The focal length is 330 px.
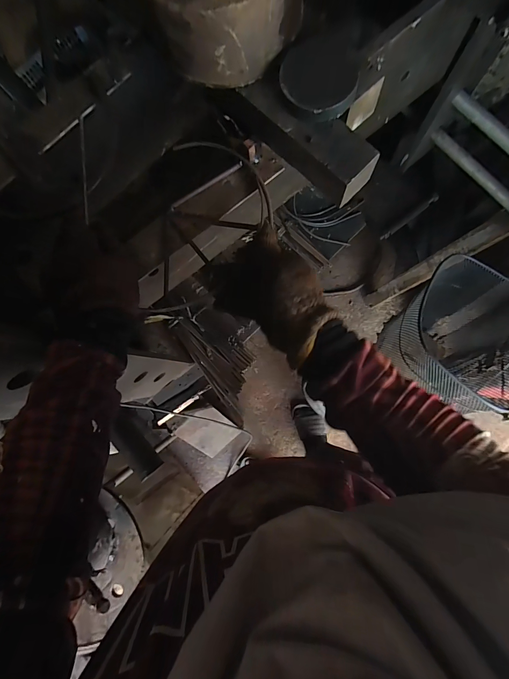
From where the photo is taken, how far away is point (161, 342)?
911 millimetres

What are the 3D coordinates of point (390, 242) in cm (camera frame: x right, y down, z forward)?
(51.6, -37.0, 124.1)

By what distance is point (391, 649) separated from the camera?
0.455 ft

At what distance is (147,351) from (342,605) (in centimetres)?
81.4

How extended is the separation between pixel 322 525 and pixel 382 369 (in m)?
0.152

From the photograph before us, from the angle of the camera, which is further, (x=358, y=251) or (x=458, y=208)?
(x=358, y=251)

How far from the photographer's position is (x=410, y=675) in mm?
131

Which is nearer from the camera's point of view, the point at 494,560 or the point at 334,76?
the point at 494,560

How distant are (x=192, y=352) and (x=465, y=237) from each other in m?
0.842

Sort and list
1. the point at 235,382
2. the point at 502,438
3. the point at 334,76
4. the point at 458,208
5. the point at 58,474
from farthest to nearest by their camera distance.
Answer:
1. the point at 502,438
2. the point at 458,208
3. the point at 235,382
4. the point at 334,76
5. the point at 58,474

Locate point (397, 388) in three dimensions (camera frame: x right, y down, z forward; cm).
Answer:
(13.3, 4.6, 30.5)

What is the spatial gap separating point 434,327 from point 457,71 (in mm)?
771

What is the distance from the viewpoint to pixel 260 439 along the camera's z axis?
1.291m

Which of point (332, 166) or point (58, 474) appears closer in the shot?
point (58, 474)

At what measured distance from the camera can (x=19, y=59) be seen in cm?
124.0

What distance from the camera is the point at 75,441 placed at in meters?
0.278

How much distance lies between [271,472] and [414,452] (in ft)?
0.566

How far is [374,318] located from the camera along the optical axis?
1.283m

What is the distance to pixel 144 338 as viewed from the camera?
35.04 inches

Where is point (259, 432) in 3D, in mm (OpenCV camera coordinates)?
(20, 368, 1300)

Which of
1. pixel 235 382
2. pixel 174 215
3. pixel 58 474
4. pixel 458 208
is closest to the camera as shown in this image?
pixel 58 474

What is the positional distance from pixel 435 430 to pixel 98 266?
1.181 ft

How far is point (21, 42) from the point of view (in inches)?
47.75
